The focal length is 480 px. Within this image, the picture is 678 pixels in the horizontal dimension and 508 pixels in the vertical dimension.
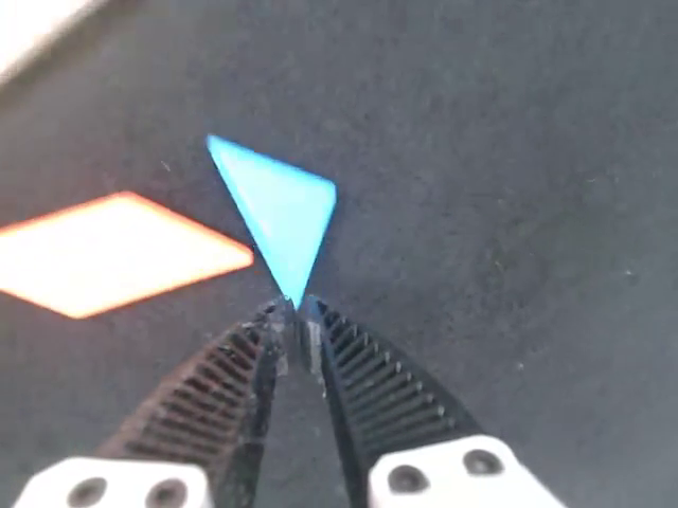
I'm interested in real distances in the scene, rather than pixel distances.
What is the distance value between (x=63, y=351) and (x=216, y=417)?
0.241ft

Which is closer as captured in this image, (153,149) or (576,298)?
(153,149)

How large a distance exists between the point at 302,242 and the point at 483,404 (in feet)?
0.32

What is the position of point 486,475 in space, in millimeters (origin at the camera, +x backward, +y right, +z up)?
(-75, 24, -36)

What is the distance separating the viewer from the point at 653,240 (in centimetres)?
17.0

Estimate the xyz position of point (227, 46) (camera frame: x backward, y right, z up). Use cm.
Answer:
(-11.8, -2.6, 4.9)

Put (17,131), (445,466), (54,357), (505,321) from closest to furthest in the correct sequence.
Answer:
(445,466)
(17,131)
(54,357)
(505,321)

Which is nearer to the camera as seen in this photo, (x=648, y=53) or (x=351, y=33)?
(x=351, y=33)

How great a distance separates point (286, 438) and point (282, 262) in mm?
66

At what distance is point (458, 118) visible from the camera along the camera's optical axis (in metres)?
0.14

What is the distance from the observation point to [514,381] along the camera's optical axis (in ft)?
0.58

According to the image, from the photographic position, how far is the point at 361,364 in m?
0.10

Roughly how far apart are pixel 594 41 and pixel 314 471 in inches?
6.45

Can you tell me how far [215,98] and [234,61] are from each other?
0.01 meters

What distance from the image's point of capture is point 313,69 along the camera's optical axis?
12.4 cm

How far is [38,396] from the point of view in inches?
5.46

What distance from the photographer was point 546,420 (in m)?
0.19

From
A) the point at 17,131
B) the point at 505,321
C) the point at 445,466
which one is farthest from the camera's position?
the point at 505,321

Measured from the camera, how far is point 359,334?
0.372 feet

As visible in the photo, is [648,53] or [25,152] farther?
[648,53]

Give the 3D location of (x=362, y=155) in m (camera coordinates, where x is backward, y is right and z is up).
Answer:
(-0.135, 0.008, 0.026)

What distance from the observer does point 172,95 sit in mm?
119

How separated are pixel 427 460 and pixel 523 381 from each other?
118mm
